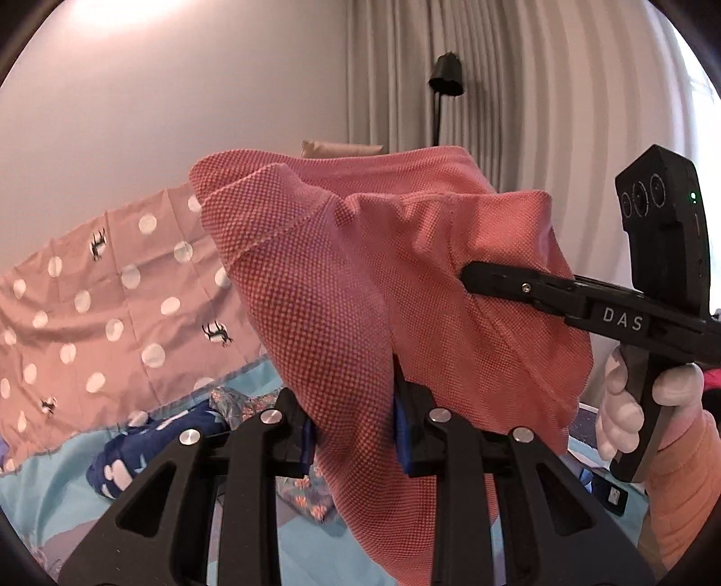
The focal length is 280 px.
The z-distance from the camera to pixel (353, 384) is 87 mm.
Going straight from the coral-red waffle-knit garment seen at (361, 293) to the floor lamp seen at (444, 86) covers 951 mm.
In camera coordinates, the coral-red waffle-knit garment seen at (361, 293) has a depth of 105 mm.
